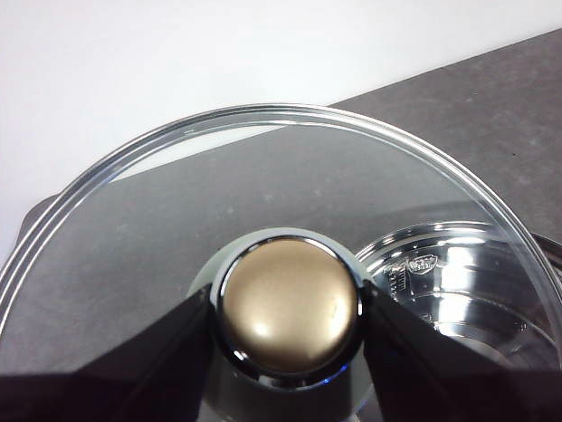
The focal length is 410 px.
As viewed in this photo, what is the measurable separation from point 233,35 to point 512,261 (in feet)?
1.827

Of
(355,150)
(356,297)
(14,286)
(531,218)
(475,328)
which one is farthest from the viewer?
(355,150)

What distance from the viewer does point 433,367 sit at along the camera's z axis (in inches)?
3.14

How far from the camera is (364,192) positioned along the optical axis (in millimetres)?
637

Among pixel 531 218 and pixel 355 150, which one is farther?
pixel 355 150

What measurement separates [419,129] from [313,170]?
198 millimetres

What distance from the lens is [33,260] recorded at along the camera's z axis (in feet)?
0.480

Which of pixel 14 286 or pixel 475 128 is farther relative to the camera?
pixel 475 128

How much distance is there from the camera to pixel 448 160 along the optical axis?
0.526 feet

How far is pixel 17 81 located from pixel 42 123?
75 millimetres

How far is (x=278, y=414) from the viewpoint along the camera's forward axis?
10.7 cm

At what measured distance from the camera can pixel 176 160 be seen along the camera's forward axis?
825 mm

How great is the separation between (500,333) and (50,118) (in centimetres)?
72.1

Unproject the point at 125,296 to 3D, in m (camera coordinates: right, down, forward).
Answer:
(-0.225, 0.124, 0.600)

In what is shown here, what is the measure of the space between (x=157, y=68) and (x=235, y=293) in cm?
66.3

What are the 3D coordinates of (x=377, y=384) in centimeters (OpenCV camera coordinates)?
(2.5, 4.5, 10.7)

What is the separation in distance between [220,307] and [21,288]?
0.084m

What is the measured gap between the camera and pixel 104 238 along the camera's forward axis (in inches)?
27.72

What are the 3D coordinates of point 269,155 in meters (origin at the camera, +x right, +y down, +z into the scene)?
(-0.022, -0.104, 0.766)

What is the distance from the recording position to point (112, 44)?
64.9cm

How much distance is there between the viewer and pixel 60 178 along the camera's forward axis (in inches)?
30.69

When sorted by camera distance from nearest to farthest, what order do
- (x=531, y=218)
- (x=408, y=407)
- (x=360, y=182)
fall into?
1. (x=408, y=407)
2. (x=531, y=218)
3. (x=360, y=182)
